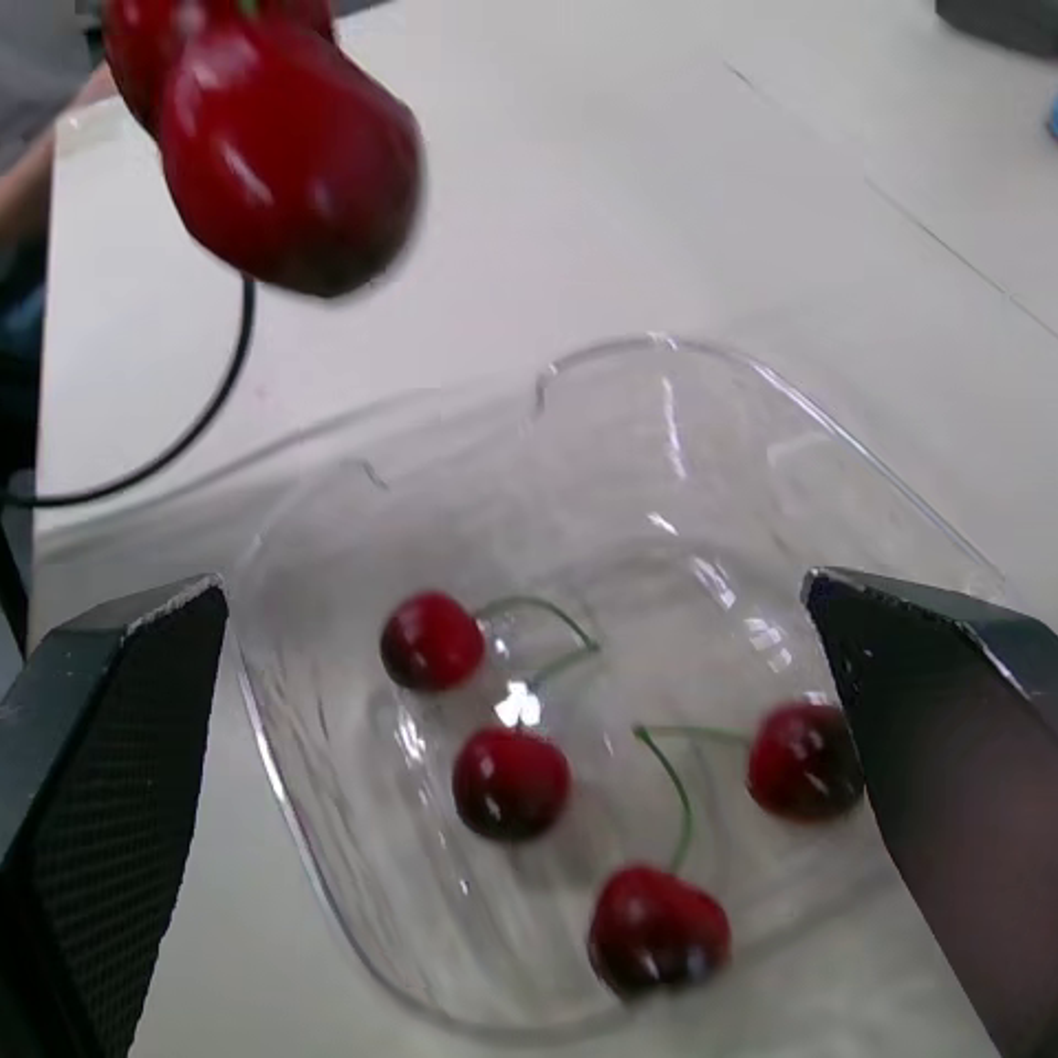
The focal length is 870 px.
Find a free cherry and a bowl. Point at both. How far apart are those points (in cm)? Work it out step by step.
Free cherry: pixel (805, 772), depth ≈ 20.4 cm
Bowl: pixel (640, 501), depth ≈ 28.8 cm
Offset across the image ≈ 7.1 cm
Depth offset = 28.8 - 20.4 = 8.4 cm
Straight-line distance = √(offset across the image² + depth offset²) = √(7.1² + 8.4²) = 11.0 cm
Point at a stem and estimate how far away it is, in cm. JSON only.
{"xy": [644, 732], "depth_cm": 24.1}
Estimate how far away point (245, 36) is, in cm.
8.2
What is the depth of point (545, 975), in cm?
21.1
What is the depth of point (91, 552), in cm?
34.2
